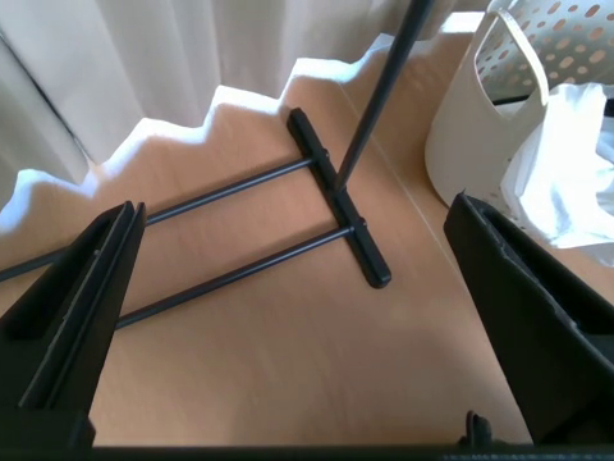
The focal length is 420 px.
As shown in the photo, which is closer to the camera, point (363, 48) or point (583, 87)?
point (583, 87)

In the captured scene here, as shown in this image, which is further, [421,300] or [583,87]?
[421,300]

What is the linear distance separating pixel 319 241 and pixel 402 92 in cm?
43.4

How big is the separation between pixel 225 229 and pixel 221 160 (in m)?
0.16

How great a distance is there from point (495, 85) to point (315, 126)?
395 mm

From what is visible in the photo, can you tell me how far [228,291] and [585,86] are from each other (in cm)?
60.9

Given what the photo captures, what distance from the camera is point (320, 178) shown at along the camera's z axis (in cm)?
86.6

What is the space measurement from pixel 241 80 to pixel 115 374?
61.6 cm

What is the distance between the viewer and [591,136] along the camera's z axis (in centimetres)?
53.0

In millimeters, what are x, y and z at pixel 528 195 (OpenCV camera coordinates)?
(280, -45, 563)

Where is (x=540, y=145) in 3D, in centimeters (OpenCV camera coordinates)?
(28.2, -10.4, 53.9)

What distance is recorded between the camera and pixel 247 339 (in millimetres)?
740

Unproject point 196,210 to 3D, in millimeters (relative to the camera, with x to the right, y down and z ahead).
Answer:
(-223, -40, 824)

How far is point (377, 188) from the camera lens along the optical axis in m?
0.89

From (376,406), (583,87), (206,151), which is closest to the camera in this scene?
(583,87)

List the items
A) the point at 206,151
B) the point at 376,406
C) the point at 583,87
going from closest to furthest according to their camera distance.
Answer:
the point at 583,87
the point at 376,406
the point at 206,151

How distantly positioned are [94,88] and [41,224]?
30.7cm

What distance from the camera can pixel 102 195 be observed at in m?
0.81

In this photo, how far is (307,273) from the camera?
801mm

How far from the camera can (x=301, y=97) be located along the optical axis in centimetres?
95.6

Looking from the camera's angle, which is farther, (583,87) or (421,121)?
(421,121)

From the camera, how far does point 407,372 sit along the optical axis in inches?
29.72

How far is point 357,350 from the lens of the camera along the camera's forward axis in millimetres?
758
